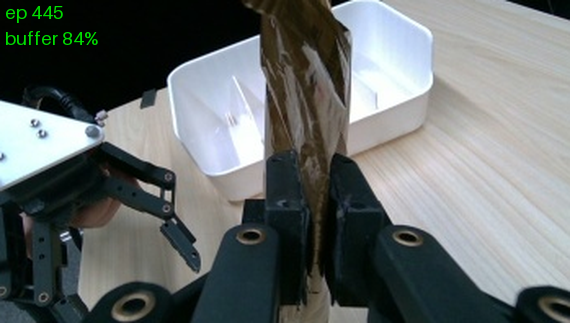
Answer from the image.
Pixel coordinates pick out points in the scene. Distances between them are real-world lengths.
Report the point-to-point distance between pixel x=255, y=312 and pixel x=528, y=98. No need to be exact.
15 inches

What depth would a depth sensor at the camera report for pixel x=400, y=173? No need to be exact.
13 inches

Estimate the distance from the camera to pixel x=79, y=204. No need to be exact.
9 inches

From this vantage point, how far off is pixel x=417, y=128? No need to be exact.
14 inches

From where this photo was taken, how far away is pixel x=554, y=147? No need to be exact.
12 inches

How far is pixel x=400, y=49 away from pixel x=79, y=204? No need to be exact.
12 inches

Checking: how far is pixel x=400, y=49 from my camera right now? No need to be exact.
14 inches

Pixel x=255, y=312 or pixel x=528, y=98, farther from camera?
Pixel x=528, y=98

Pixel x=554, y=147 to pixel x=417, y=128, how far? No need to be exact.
4 inches

